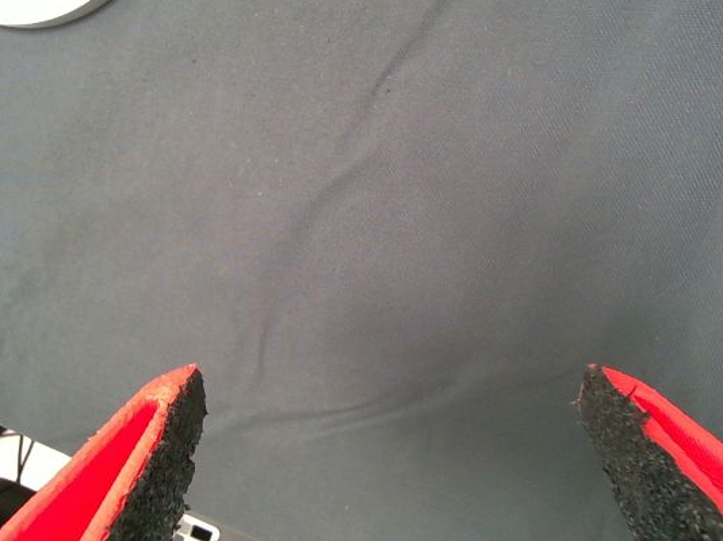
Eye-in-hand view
Question: What's the distance to the point at [722, 522] from the camera position? Tell me briefly.
Answer: The camera sees the point at [722, 522] at a depth of 2.5 inches.

Question: From the camera, how far is the point at [676, 191]? Tell me briefly.
Answer: From where the picture was taken, the point at [676, 191] is about 7.3 inches away.

Question: The point at [282, 73] is how far from the camera? Tell me briefly.
Answer: The distance from the camera to the point at [282, 73] is 7.5 inches.

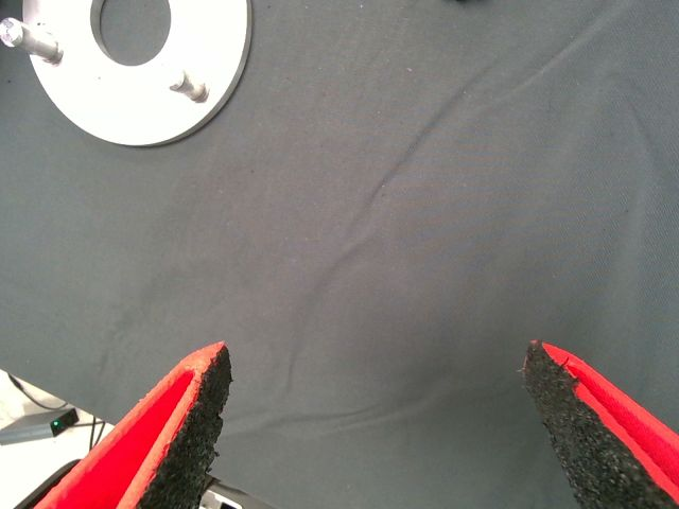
Question: What's the distance to the point at [358, 171] from the camera position? Tell me briefly.
Answer: The camera sees the point at [358, 171] at a depth of 8.6 inches.

Question: From the camera, how far is the point at [264, 263]? Tell me briefly.
Answer: From where the picture was taken, the point at [264, 263] is about 9.2 inches away.

Question: The point at [593, 259] is how far from the camera? Tell me briefly.
Answer: The distance from the camera to the point at [593, 259] is 8.2 inches.

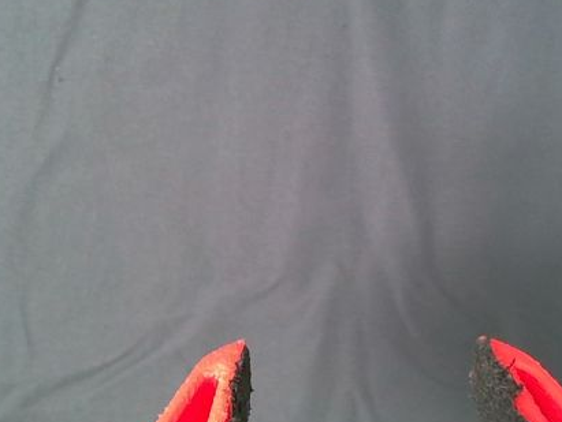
Question: What's the distance to the point at [28, 219] from the camera position? Tell me briefly.
Answer: The camera sees the point at [28, 219] at a depth of 9.6 inches.

Question: From the camera, how far is the point at [261, 200]? Tell me briefly.
Answer: From where the picture was taken, the point at [261, 200] is about 9.2 inches away.

Question: The point at [365, 351] is how far from the camera? Tell me briefly.
Answer: The distance from the camera to the point at [365, 351] is 9.5 inches.

